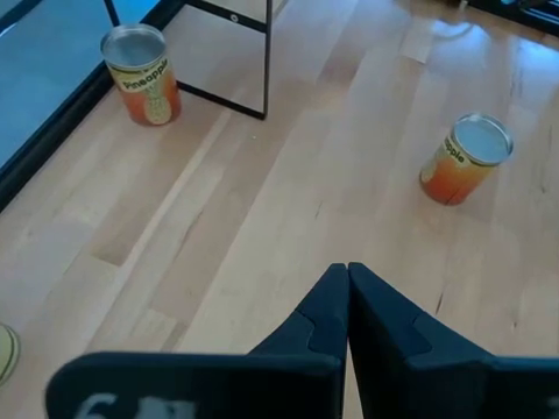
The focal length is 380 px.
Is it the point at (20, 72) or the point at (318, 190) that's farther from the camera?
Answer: The point at (20, 72)
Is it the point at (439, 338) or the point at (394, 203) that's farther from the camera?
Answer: The point at (394, 203)
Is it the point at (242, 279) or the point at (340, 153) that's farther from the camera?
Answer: The point at (340, 153)
